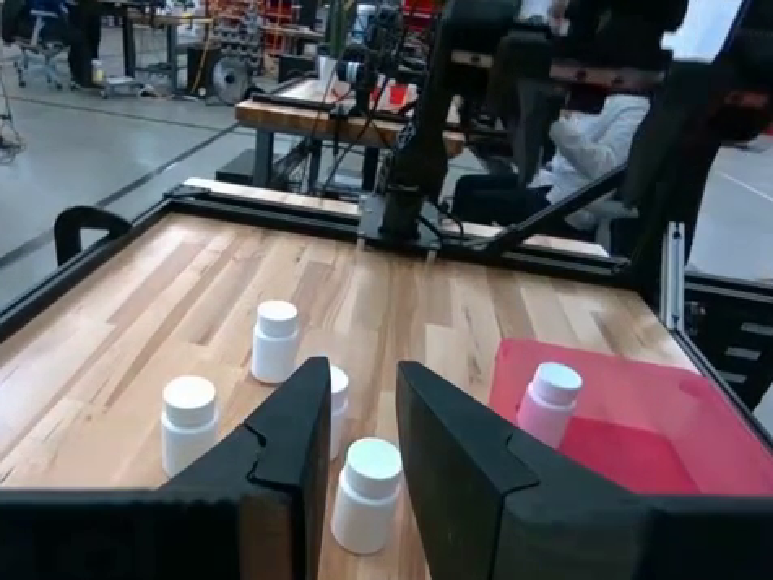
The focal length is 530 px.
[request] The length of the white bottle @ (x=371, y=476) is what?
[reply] 79mm
